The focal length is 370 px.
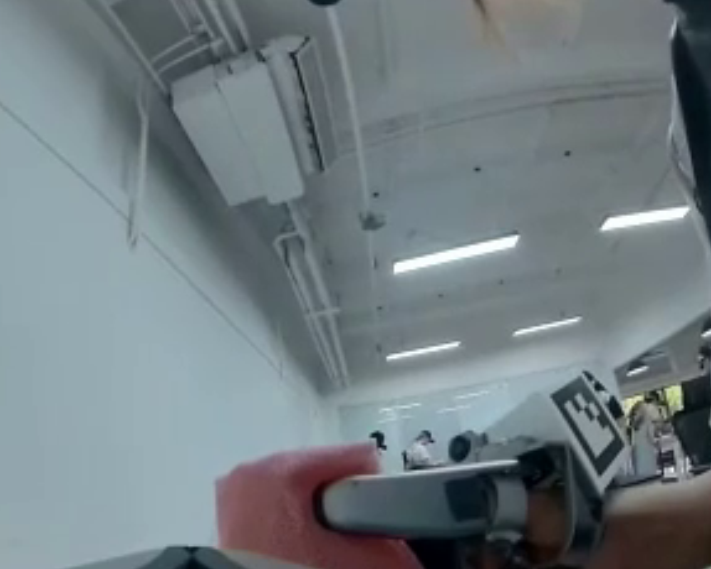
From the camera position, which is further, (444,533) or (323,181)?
(323,181)

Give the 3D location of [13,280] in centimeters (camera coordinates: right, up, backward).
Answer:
(-79.1, 5.0, -64.3)

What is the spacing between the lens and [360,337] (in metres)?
5.65

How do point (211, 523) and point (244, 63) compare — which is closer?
point (211, 523)

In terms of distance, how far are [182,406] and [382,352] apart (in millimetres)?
4442

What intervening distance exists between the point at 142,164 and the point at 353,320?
430.1 centimetres

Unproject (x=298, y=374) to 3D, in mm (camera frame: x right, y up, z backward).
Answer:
(-610, -1020, -4202)

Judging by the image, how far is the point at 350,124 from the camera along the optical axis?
9.058 ft

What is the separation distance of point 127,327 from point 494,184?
12.050 feet

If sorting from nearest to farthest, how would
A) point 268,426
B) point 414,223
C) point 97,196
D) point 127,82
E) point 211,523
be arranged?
point 97,196 → point 211,523 → point 127,82 → point 268,426 → point 414,223

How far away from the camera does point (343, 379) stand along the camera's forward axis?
532.3 cm

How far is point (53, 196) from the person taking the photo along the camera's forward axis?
34.39 inches

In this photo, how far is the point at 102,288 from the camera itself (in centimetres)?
101.7

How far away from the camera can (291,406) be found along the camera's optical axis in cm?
345.6

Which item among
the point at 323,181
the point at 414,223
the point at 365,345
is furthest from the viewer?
the point at 365,345

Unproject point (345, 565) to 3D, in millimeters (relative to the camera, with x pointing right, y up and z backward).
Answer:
(6, -131, -153)

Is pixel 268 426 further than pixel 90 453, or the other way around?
pixel 268 426

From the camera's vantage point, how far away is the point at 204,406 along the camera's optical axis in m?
1.58

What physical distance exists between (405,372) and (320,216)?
2.96 m

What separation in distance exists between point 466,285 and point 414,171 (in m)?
2.34

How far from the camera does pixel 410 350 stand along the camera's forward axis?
5.59m

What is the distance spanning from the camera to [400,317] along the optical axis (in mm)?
5732

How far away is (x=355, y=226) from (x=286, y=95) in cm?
204.5
